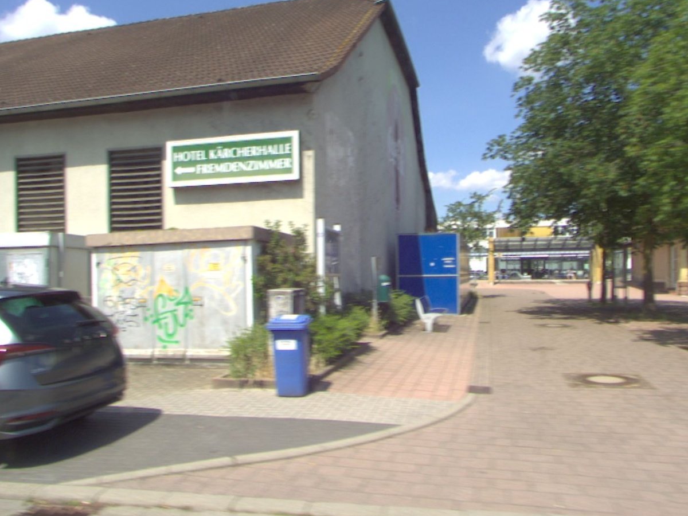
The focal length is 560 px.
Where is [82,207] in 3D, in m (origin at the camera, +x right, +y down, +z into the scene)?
(-5.69, -1.04, 12.15)

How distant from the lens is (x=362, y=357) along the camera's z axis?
9.43 meters

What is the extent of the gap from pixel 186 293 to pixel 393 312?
5.35 metres

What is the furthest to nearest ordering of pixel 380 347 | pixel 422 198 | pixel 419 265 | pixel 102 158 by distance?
pixel 422 198
pixel 419 265
pixel 102 158
pixel 380 347

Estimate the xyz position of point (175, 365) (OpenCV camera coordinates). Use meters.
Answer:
(-2.74, 1.68, 9.03)

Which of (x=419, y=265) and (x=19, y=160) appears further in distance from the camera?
(x=419, y=265)

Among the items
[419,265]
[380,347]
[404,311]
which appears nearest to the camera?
[380,347]

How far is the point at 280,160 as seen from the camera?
10.9 m

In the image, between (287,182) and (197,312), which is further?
(287,182)

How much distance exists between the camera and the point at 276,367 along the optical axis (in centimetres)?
730

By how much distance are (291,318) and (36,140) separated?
912cm

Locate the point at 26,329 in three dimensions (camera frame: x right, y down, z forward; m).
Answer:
(-2.55, 0.55, 4.45)

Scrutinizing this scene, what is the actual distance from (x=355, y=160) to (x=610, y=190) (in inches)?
247

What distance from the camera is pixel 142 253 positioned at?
9248 millimetres

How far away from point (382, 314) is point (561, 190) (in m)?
7.02

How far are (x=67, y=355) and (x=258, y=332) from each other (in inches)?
117

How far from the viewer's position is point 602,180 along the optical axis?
45.5 feet

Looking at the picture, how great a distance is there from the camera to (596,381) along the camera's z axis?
7.76 m

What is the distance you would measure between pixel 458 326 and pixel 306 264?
23.4 ft

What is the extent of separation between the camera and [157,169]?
1275 centimetres

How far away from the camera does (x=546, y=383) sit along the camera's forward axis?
25.6 feet

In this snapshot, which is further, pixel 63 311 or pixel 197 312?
pixel 197 312

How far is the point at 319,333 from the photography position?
27.2ft
